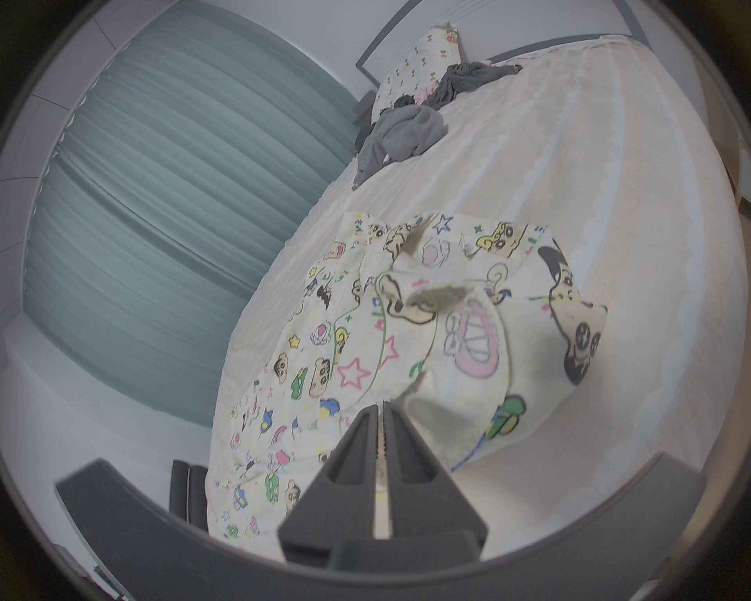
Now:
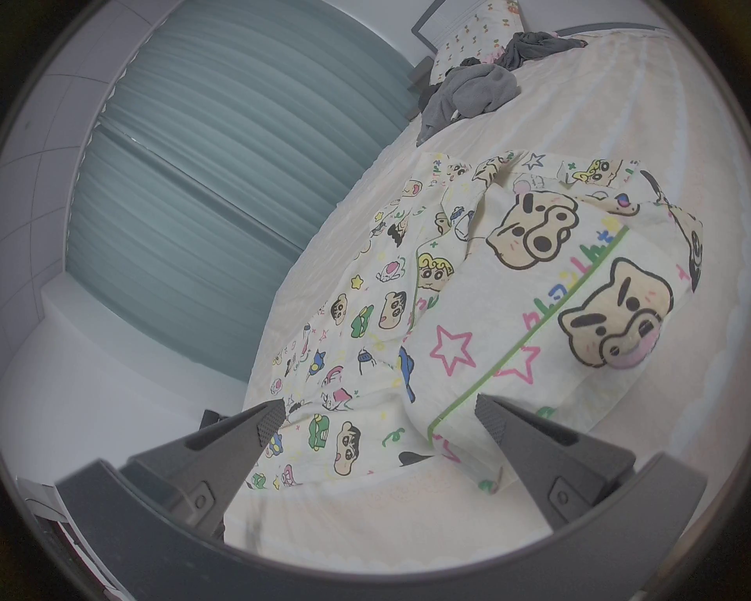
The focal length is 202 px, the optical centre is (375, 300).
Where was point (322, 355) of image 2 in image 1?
[269, 413]
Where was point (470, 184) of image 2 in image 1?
[381, 253]
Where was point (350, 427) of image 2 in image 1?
[293, 485]
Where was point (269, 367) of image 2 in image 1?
[228, 420]
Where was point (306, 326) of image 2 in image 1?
[256, 382]
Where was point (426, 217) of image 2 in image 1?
[346, 284]
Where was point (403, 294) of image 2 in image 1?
[328, 361]
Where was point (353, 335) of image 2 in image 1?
[293, 396]
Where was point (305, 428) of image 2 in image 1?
[262, 483]
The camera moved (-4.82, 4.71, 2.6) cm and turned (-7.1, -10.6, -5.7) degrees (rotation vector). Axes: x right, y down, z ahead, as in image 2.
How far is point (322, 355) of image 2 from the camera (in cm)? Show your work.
Match in image 1: (269, 413)
Lens distortion: too large to triangulate
Depth: about 31.2 cm
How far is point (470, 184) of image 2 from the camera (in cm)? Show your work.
Match in image 1: (381, 253)
Lens distortion: too large to triangulate
Depth: about 18.8 cm
